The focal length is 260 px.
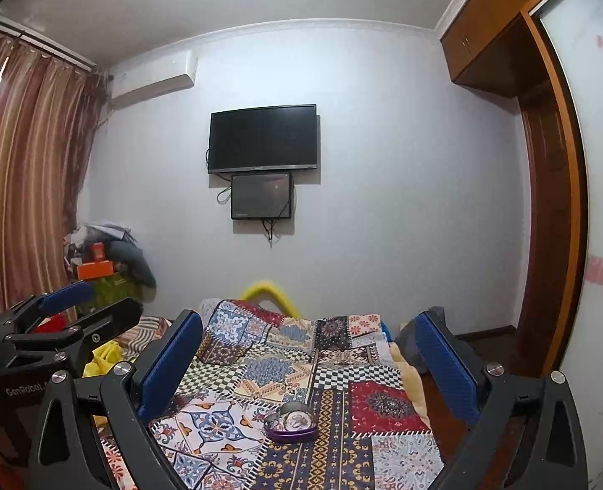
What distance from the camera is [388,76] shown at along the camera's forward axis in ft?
5.07

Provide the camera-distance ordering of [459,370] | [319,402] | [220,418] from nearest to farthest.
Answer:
[459,370], [220,418], [319,402]

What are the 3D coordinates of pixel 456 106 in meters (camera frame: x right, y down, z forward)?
(1.191, -1.068, 1.524)

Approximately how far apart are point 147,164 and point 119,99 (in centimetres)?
80.0

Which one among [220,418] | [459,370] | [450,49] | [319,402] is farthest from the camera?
[450,49]

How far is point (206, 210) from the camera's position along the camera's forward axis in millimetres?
1746

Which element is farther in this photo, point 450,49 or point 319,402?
point 450,49

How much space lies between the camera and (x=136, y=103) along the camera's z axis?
171.6 cm

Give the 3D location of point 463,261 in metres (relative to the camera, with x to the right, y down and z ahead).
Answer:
(1.190, 0.126, 1.643)

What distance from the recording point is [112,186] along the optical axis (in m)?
1.79

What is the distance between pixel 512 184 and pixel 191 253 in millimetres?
2572

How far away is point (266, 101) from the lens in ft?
5.37

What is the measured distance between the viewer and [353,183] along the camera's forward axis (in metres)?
1.65

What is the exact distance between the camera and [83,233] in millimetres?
1480

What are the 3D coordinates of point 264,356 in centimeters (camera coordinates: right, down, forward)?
(-11.0, 33.2, 72.1)

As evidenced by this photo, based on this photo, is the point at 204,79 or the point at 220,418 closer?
the point at 220,418

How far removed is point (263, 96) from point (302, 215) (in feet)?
2.99

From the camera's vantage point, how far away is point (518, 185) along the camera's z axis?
1.54 metres

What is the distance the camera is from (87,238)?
4.721ft

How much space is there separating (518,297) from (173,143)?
122.26 inches

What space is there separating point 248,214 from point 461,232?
1504 mm

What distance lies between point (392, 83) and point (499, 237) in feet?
4.71

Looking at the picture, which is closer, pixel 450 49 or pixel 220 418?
pixel 220 418
